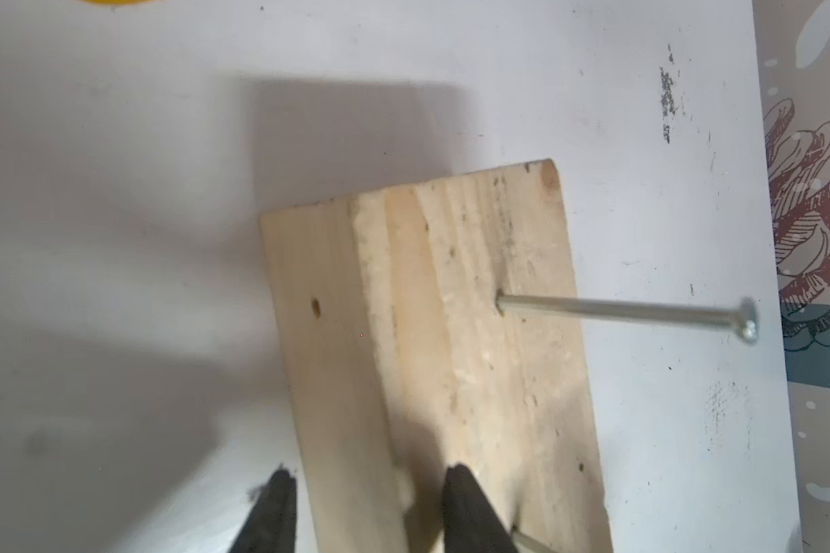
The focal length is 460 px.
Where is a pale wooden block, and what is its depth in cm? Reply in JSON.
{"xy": [450, 323], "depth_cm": 10.1}
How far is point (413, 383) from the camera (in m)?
0.092
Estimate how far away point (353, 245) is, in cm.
8.7
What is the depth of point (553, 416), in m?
0.123
